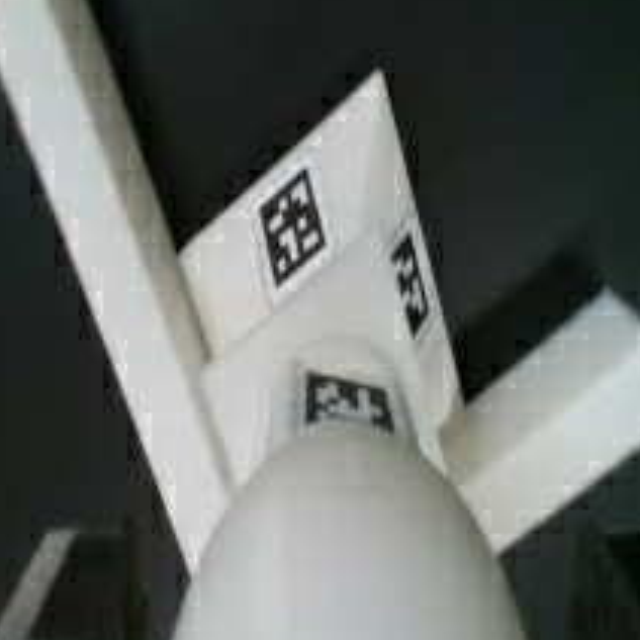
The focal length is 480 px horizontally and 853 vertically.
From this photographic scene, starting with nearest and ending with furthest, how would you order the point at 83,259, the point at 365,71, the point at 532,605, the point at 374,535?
the point at 374,535 → the point at 83,259 → the point at 365,71 → the point at 532,605

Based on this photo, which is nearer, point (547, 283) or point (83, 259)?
point (83, 259)

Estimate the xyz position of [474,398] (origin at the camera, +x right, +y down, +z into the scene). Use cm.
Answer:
(6.6, 1.9, 20.4)

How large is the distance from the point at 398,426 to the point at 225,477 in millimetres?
92

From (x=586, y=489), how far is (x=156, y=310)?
0.186 metres

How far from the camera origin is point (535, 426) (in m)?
0.174

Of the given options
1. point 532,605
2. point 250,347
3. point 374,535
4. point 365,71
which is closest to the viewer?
point 374,535

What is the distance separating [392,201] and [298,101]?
0.042 metres

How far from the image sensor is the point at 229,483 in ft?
0.600

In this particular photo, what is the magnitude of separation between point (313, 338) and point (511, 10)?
0.362ft

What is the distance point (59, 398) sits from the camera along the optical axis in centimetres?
20.1

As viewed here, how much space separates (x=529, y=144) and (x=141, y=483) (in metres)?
0.178

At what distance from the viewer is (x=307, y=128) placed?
18.4 cm

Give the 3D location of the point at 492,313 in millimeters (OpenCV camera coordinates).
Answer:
(72, -1, 198)

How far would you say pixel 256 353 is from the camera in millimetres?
132

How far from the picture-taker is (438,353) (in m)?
0.187

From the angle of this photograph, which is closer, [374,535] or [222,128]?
[374,535]

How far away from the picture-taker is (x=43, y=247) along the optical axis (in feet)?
0.625

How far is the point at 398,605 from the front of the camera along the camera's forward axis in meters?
0.058

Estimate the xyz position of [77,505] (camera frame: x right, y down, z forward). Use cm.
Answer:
(-10.5, 4.5, 21.0)

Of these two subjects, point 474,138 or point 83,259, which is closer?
point 83,259

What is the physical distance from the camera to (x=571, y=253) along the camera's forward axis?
0.194 meters

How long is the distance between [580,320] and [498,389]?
36mm
